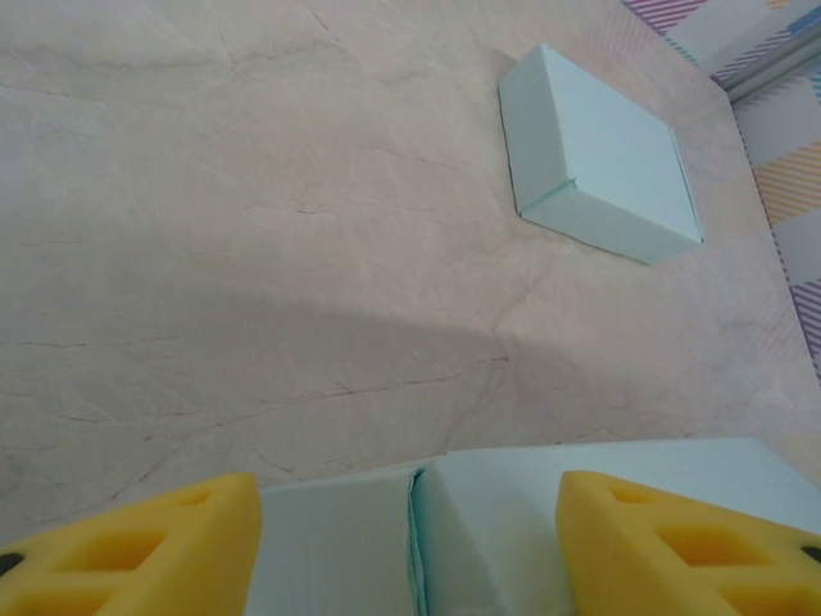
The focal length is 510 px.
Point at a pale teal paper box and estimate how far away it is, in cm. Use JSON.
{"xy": [597, 170], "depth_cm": 29.9}
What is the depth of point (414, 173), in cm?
26.7
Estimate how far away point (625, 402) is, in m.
0.316
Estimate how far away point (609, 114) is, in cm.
33.3
